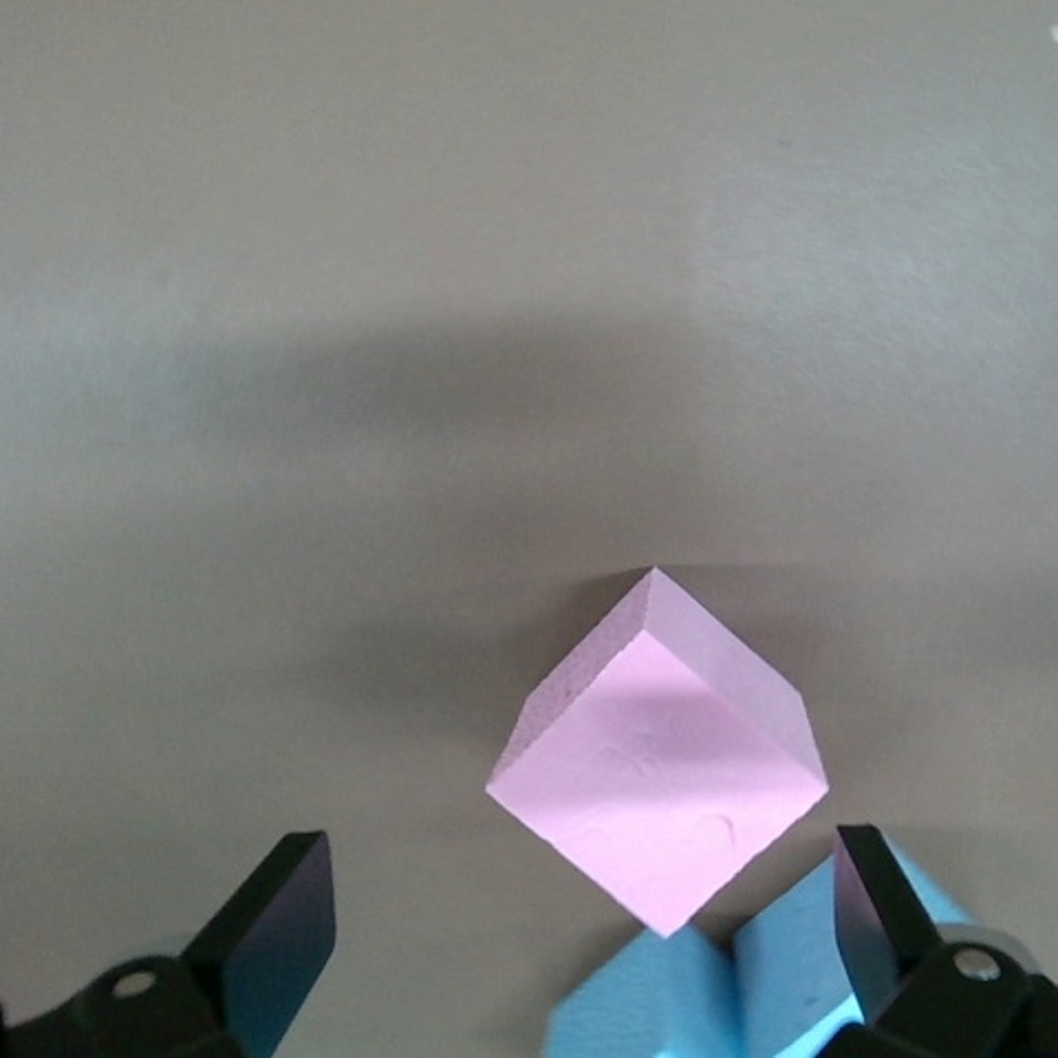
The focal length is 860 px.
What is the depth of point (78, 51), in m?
0.234
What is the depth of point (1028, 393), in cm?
24.2
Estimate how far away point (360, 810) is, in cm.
28.3
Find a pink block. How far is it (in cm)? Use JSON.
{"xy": [662, 759], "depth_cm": 21.0}
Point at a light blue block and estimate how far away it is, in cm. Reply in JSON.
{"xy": [662, 1001], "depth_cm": 25.0}
